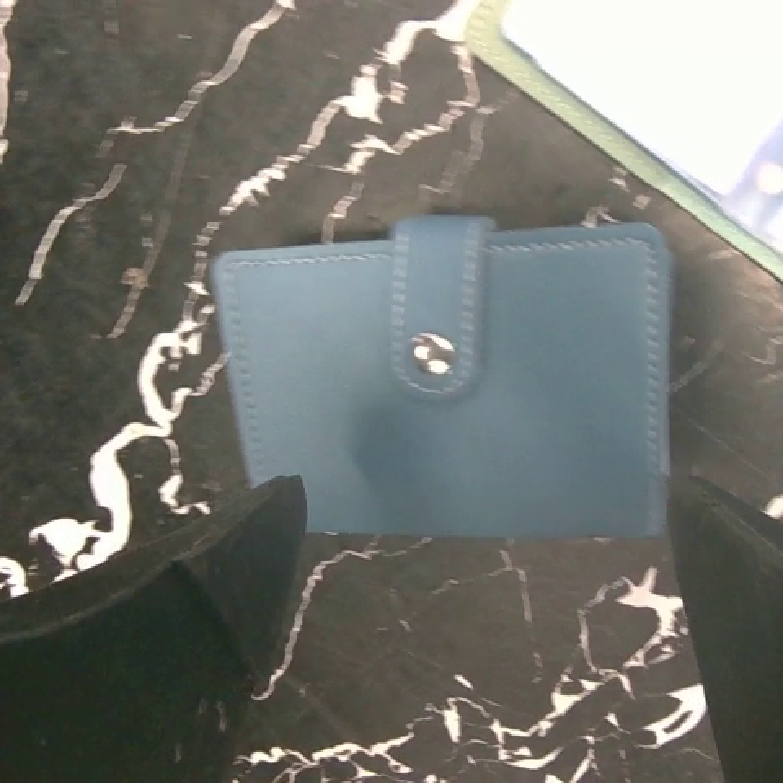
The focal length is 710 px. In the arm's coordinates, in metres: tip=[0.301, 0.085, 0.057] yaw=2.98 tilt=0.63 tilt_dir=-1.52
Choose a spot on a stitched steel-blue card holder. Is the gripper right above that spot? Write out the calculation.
Stitched steel-blue card holder: at (447, 349)
Where the gripper would land: (498, 456)
Gap right in the image ≈ -0.011 m
Gap up in the image ≈ 0.026 m
Image right, in the arm's axes = (cos(yaw), sin(yaw)) = (cos(2.98), sin(2.98)) = (-0.987, 0.161)
Image up, in the arm's axes = (-sin(yaw), cos(yaw)) = (-0.161, -0.987)
Move = gap right × image right + gap up × image up = -0.011 × (-0.987, 0.161) + 0.026 × (-0.161, -0.987) = (0.007, -0.027) m
Target = tip + move = (0.301, 0.085) + (0.007, -0.027) = (0.308, 0.058) m
Length of the move = √(0.007² + (-0.027)²) = 0.028 m
Lined up (within 0.02 m)? 0.028 ≥ 0.02, so no
